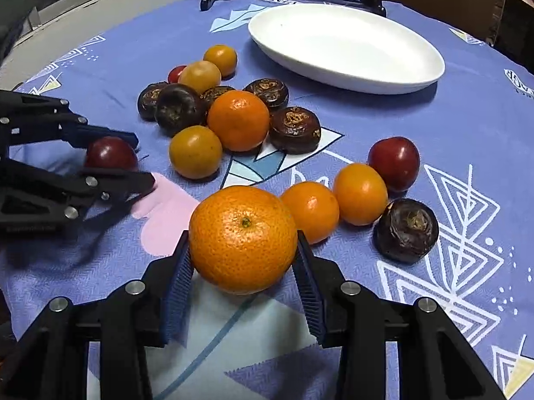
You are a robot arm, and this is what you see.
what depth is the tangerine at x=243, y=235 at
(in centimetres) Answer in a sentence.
In camera coordinates, the tangerine at x=243, y=235 has a depth of 9.4 centimetres.
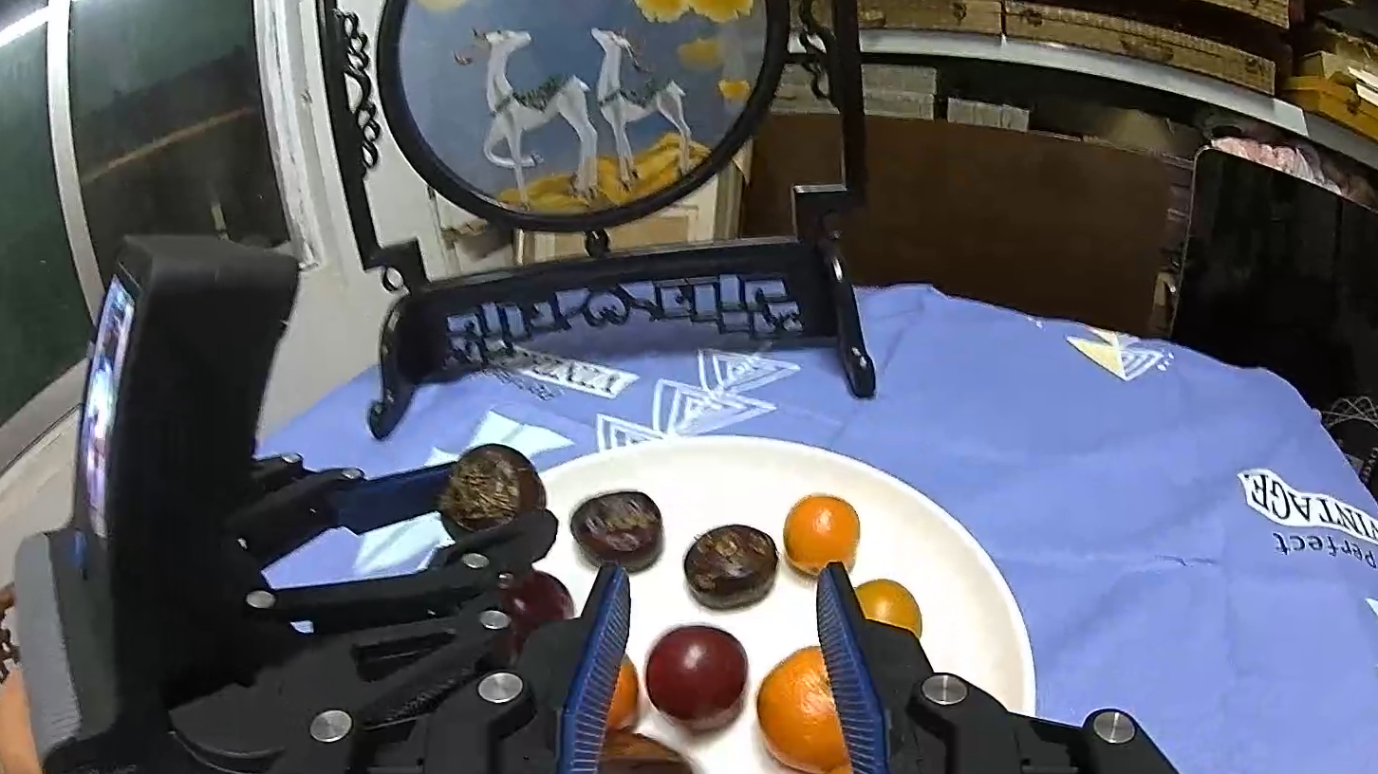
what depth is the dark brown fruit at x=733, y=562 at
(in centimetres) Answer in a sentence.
In camera coordinates, the dark brown fruit at x=733, y=562 has a depth of 24.4 centimetres.
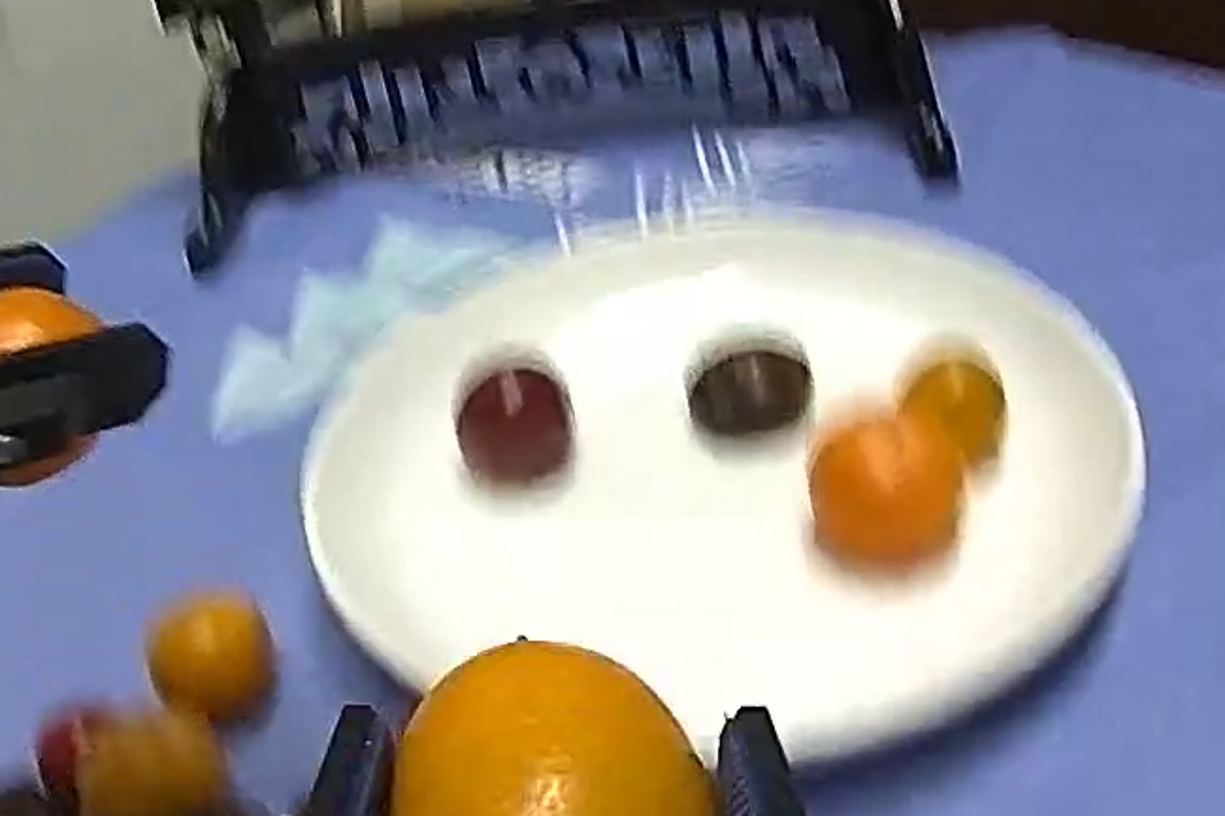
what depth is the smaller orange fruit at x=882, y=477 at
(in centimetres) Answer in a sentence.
In camera coordinates, the smaller orange fruit at x=882, y=477 has a depth of 30.7 centimetres.
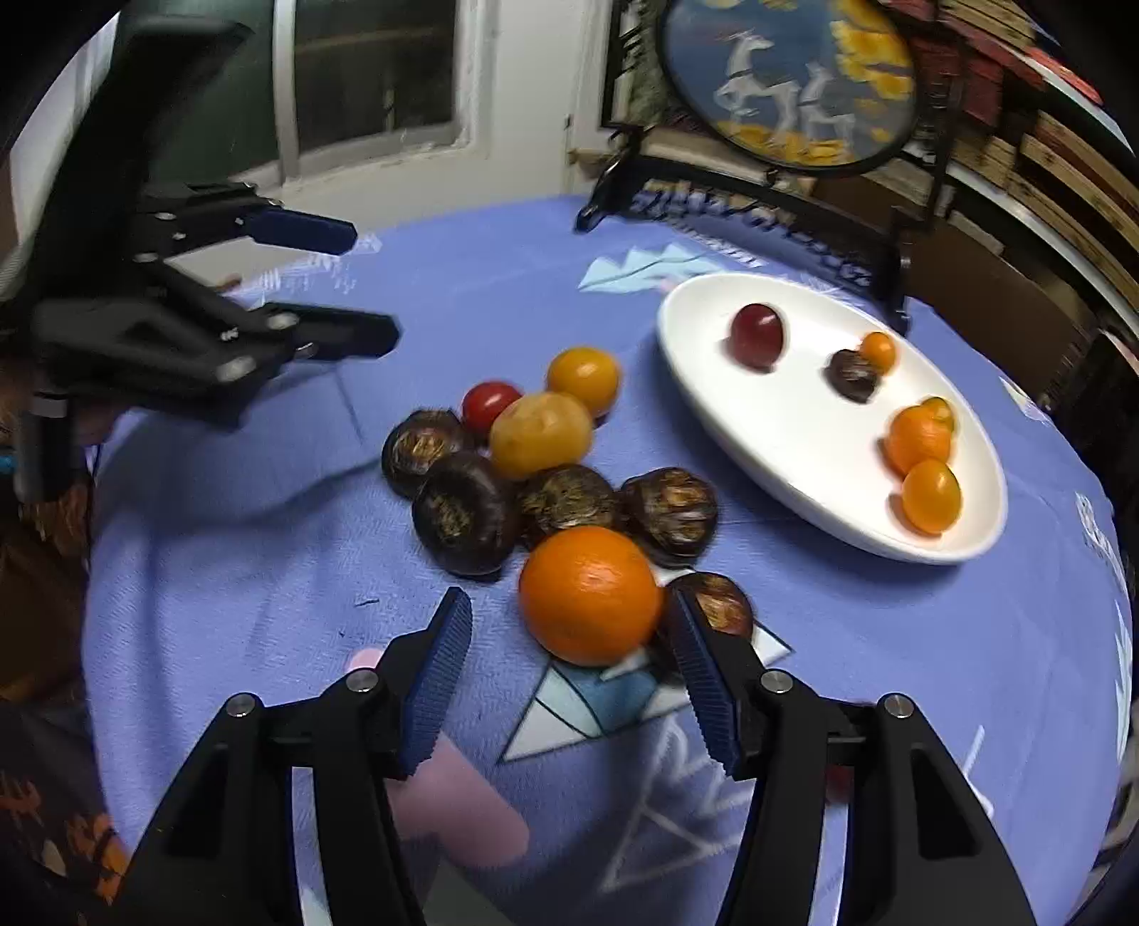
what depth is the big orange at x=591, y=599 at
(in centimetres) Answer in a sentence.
In camera coordinates, the big orange at x=591, y=599 has a depth of 12.1 centimetres.
